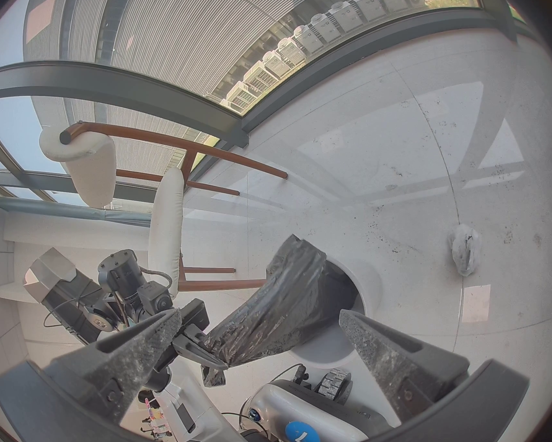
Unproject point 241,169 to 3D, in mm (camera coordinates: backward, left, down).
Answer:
(-931, 196, -297)

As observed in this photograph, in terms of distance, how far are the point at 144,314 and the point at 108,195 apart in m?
0.566

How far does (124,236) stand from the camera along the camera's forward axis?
1963 millimetres

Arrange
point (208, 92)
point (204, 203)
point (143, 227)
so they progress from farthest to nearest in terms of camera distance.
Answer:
point (143, 227) → point (204, 203) → point (208, 92)

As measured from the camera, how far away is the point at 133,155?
987 millimetres

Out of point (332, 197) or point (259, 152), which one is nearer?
point (332, 197)

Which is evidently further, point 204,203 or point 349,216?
point 204,203

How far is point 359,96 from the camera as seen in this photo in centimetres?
48.6

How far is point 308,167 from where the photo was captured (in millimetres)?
617

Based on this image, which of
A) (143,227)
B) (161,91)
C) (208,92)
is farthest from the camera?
(143,227)

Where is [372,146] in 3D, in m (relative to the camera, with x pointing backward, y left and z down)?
(-0.459, -0.296, -0.229)

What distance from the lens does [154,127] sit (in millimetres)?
815

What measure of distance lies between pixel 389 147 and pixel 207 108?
826mm

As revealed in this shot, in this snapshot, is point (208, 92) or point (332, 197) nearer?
point (332, 197)

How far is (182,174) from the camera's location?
1.326ft

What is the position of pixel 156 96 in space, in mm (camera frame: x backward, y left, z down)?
(-539, 515, -570)

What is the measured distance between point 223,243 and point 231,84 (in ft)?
2.863

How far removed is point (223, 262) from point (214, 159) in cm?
75.7

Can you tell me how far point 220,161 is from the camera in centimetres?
113.6

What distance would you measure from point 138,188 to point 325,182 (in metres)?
2.090

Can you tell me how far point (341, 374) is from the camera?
35.6 cm

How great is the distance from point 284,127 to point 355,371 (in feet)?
3.209

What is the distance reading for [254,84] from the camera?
68.5 cm
